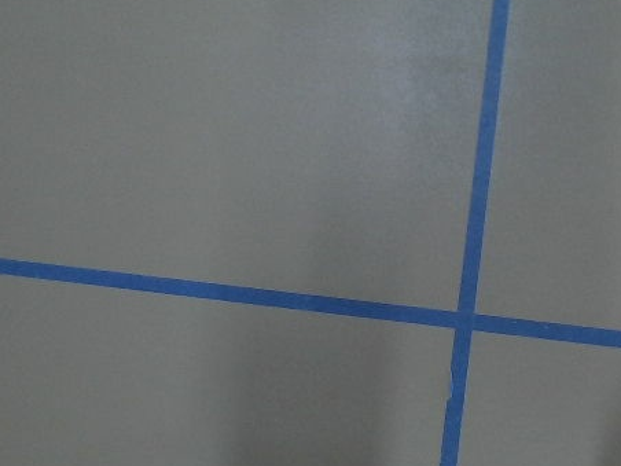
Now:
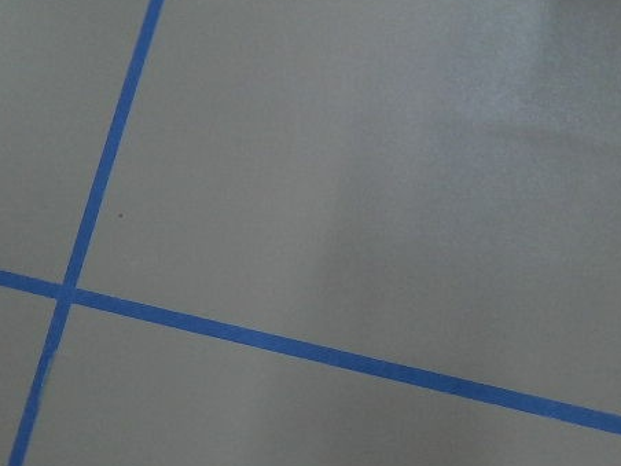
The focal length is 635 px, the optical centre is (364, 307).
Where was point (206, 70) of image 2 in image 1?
out of view
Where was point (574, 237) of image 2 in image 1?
[318, 142]
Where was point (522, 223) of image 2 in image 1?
[271, 134]
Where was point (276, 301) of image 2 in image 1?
[49, 232]
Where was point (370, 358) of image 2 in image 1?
[140, 275]
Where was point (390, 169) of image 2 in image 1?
[147, 96]
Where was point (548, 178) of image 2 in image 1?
[292, 89]
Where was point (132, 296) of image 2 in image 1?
out of view
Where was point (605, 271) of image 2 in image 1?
[347, 170]
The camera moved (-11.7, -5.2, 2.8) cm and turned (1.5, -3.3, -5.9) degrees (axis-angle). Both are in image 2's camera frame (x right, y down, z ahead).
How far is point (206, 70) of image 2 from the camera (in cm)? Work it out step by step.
In image 1: out of view, so can't triangulate
Estimated depth ≈ 41.5 cm
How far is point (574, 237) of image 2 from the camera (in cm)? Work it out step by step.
In image 1: (318, 142)
Lens distortion: small
Corrected for the turn = (318, 142) rotated by (-1.5, 3.3, 5.9) degrees = (371, 158)
Parallax in x = 371 − 574 = -203 px
Pixels from centre = 371 − 364 = 7 px
Depth = (focal length × move right − pixels from centre × move ahead) / parallax = (635 × (-11.7) − 7 × 2.8) / (-203) = (-7429.5 − 19.6) / (-203) = -7449.1 / (-203) = 36.7 cm
